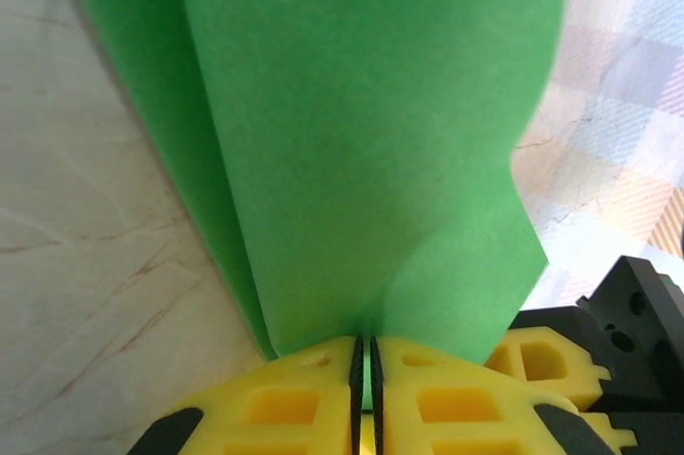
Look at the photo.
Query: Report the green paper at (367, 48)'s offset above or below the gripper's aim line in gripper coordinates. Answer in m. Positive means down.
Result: -0.061
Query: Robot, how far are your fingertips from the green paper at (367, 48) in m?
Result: 0.061
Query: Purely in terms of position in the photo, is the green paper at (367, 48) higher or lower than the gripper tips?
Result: higher
